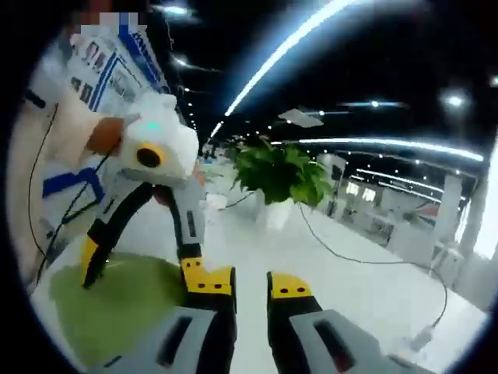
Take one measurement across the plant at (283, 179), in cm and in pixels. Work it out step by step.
Physical size ≈ 18.6 cm
Edge pixels: (278, 201), (291, 146)
Apparent size = √((291 − 278)² + (201 − 146)²) = 57 px
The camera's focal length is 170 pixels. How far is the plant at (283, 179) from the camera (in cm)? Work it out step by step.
Distance = focal length × physical size ÷ apparent size = 170 × 18.6 ÷ 57 = 55.5 cm
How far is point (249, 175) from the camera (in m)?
0.55
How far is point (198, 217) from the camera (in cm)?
15.3
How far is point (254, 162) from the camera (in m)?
0.51
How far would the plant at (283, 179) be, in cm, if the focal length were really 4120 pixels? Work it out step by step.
Distance = focal length × physical size ÷ apparent size = 4120 × 18.6 ÷ 57 = 1344.4 cm
